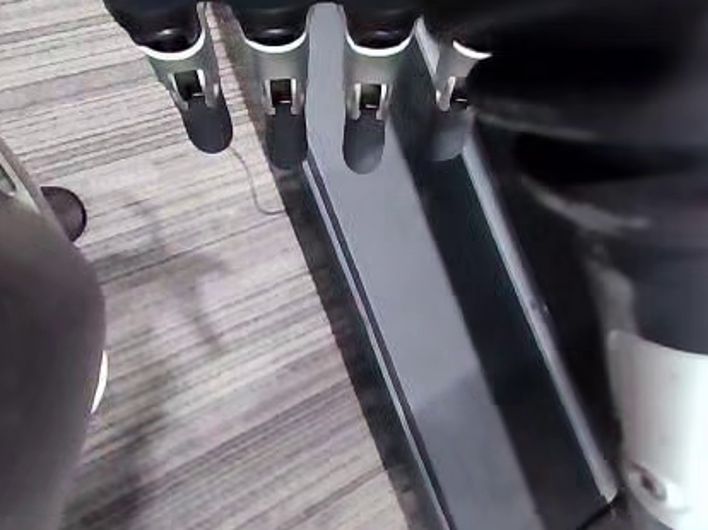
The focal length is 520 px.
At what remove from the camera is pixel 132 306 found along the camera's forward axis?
557mm

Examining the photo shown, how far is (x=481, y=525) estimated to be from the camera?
534 millimetres

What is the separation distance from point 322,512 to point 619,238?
2.066 ft

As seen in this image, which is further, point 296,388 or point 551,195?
point 296,388

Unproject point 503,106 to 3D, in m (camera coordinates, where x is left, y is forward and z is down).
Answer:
(-0.020, 0.070, -0.021)

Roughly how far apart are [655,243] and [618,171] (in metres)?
0.01

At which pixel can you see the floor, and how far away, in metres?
(212,424), 0.579 metres

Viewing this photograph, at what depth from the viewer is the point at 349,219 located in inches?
20.27

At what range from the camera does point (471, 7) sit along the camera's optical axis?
0.06 m

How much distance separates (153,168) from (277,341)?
0.24 metres

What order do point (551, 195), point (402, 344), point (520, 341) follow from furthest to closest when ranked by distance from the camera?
point (520, 341), point (402, 344), point (551, 195)

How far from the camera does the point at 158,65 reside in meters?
0.12

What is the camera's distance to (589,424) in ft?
1.95

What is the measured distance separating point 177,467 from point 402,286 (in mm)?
317

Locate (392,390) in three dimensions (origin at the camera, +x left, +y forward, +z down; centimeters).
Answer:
(-3.9, 51.7, 12.6)

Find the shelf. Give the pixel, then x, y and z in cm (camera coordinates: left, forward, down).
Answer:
(433, 354), at (-8.3, 53.5, 9.3)

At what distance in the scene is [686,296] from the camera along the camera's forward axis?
6.8 centimetres

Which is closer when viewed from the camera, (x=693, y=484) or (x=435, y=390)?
(x=693, y=484)

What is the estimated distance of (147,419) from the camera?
55.4cm
